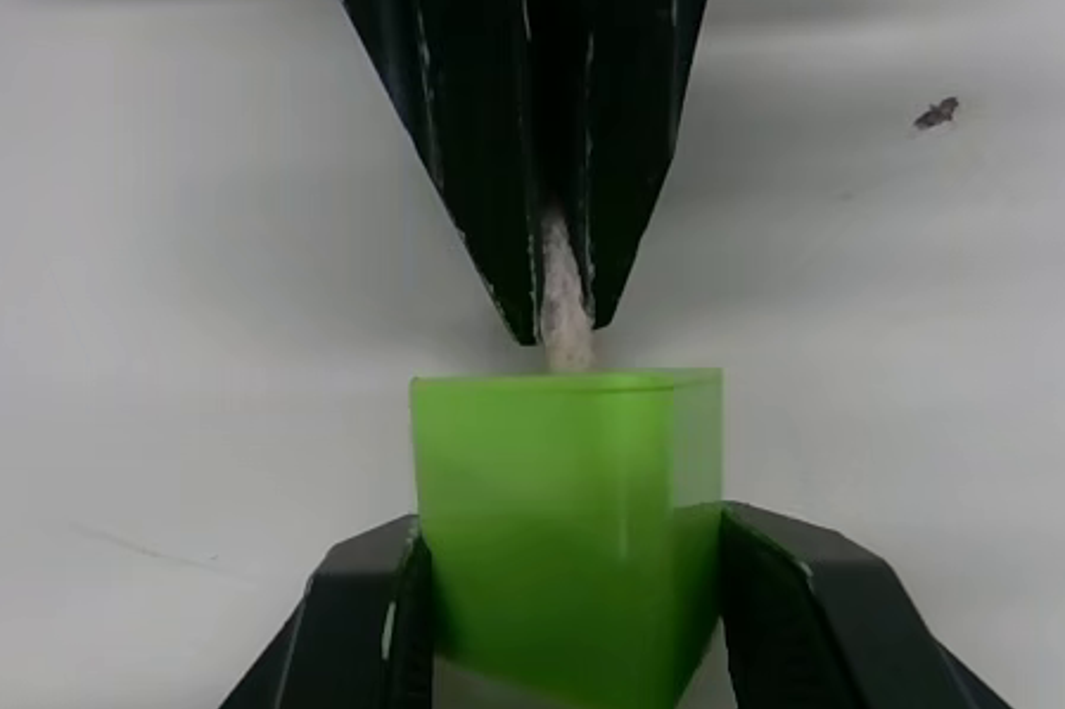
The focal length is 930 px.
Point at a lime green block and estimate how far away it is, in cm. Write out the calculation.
Pixel: (568, 539)
Edge pixels: (566, 375), (576, 707)
Apparent span = √((576 − 566)² + (707 − 375)²) = 332 px
Actual span ≈ 2.9 cm
Distance from the camera = focal length × actual span ÷ apparent span = 930 × 2.9 ÷ 332 = 8.1 cm
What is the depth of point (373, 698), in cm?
6.6
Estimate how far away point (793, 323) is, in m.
0.112
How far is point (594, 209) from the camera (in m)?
0.081
